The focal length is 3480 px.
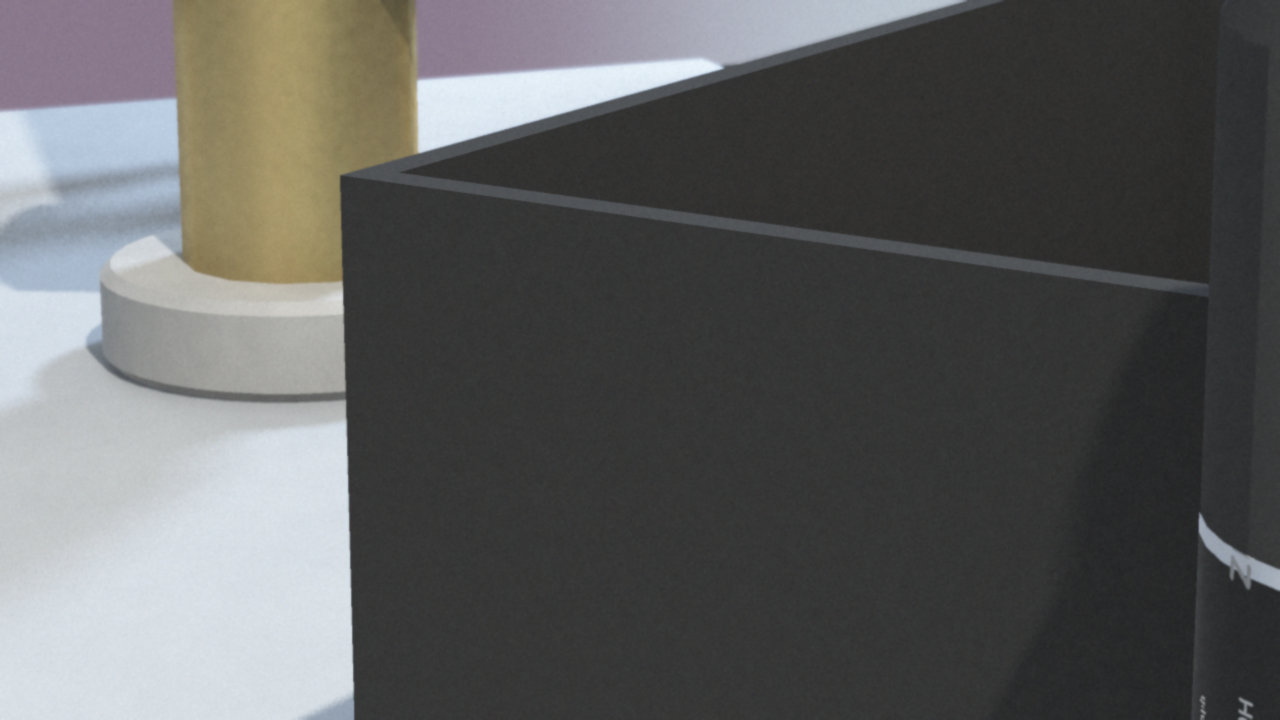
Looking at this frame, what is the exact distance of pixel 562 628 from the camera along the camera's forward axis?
0.711m

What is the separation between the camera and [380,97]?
47.11 inches

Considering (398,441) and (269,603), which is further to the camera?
(269,603)

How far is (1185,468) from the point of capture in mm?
624

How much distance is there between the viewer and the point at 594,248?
2.249 ft

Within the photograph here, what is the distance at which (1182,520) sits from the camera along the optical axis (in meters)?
0.626

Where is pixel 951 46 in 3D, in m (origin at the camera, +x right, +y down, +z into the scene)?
(0.082, -0.082, 0.914)

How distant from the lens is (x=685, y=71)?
179.5 centimetres

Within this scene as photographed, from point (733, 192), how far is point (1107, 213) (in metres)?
0.209

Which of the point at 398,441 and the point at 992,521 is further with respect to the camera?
the point at 398,441

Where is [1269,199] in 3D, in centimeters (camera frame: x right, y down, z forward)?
(9.1, -2.3, 50.5)

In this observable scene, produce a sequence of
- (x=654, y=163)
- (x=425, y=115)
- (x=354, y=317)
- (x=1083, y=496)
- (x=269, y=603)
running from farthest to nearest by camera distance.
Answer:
(x=425, y=115) → (x=269, y=603) → (x=654, y=163) → (x=354, y=317) → (x=1083, y=496)

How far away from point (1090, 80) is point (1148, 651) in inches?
14.81

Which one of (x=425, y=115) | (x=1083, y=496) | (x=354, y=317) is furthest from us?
(x=425, y=115)

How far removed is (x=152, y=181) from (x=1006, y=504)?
3.080 feet

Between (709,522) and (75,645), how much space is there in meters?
0.313

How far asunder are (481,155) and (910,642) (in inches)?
5.99

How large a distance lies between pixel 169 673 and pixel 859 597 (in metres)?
0.307

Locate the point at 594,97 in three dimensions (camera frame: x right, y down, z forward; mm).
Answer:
(-23, -130, 1725)

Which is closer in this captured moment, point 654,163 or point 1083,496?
point 1083,496

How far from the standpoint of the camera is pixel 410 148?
3.991 ft

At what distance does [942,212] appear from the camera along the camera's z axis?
3.027 feet

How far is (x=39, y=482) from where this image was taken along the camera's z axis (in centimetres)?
109.3
